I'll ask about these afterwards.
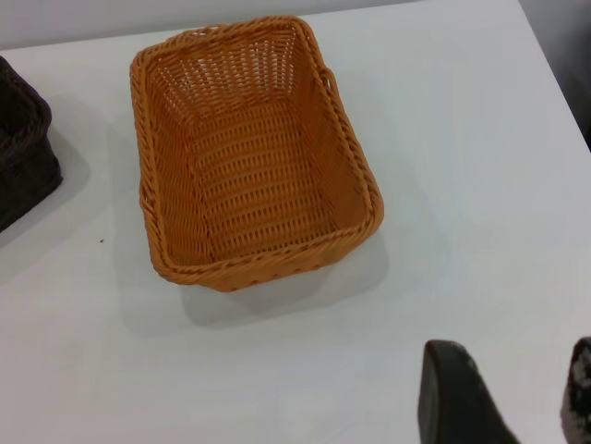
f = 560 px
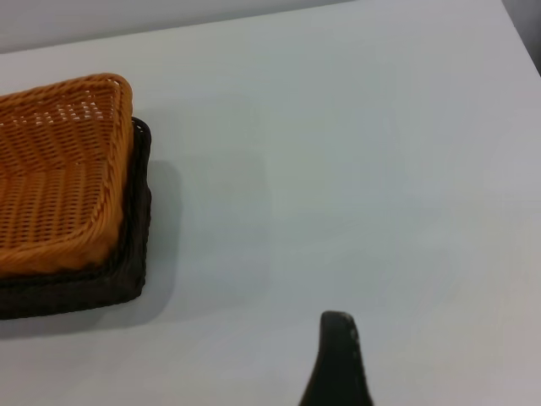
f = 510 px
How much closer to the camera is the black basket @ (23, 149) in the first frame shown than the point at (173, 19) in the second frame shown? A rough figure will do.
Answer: 20cm
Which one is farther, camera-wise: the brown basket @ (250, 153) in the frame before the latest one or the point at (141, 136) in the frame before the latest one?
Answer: The brown basket @ (250, 153) in the frame before the latest one
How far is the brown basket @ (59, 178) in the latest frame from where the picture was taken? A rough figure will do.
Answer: Approx. 58cm
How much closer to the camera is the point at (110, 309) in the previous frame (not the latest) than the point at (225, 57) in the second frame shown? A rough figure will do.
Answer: 15cm
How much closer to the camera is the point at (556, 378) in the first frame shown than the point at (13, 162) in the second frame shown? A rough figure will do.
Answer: 12cm
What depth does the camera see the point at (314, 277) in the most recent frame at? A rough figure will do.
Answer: Approx. 50cm
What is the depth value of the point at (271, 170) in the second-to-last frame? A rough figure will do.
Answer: Approx. 58cm
